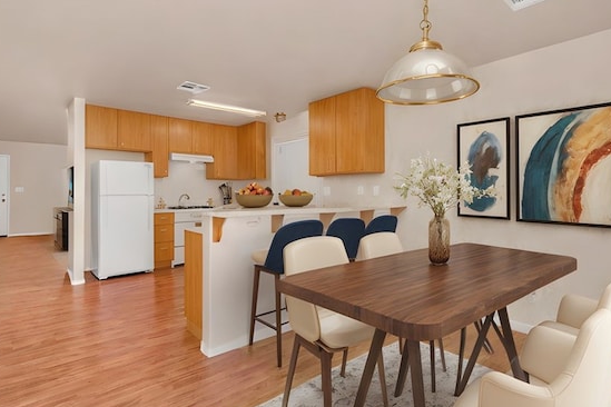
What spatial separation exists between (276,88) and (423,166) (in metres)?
2.63

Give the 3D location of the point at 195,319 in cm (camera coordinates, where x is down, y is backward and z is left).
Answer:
(96, -289, 91)

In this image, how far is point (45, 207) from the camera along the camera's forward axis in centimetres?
866

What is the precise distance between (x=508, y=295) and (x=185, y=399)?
1782mm

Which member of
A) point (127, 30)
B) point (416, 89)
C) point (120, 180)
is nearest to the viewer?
point (416, 89)

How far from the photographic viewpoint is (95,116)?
4.72 m

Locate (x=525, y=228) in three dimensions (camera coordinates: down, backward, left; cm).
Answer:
(21, -320, -192)

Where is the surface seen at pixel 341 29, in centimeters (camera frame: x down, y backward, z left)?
(-131, -262, -26)

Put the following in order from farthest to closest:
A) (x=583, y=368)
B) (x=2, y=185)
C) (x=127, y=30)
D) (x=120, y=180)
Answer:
(x=2, y=185) → (x=120, y=180) → (x=127, y=30) → (x=583, y=368)

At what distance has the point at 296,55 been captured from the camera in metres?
3.11

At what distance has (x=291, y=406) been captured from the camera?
2.01 meters

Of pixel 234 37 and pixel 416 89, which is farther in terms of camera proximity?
pixel 234 37

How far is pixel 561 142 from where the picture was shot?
2914 millimetres

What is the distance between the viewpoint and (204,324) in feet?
8.76

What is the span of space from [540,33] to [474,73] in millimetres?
717

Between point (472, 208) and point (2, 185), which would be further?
point (2, 185)

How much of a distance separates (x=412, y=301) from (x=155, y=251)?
4.76 metres

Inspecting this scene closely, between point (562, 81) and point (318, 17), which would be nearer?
point (318, 17)

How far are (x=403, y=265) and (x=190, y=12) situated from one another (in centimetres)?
212

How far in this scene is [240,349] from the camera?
2713 millimetres

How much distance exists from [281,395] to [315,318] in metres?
0.75

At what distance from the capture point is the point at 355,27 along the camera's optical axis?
259 centimetres

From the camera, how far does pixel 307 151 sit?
5539 millimetres
